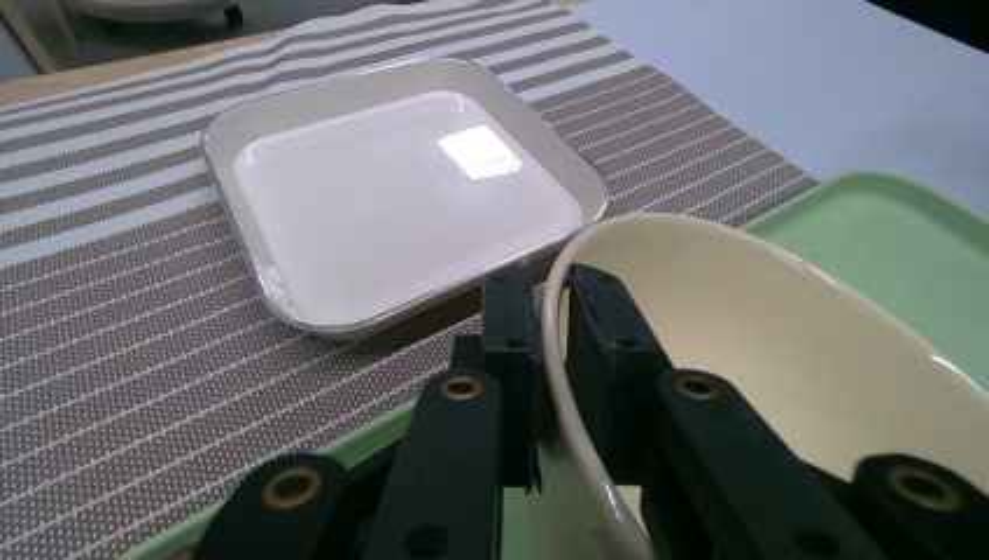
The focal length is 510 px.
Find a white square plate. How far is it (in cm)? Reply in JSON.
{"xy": [397, 187], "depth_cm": 24.1}
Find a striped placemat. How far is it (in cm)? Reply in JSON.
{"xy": [129, 292], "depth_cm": 19.5}
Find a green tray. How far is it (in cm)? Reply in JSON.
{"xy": [899, 222], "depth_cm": 24.8}
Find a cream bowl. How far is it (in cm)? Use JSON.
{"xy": [770, 374], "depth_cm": 14.5}
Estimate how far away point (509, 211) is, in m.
0.235
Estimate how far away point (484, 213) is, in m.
0.233
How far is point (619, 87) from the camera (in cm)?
31.5
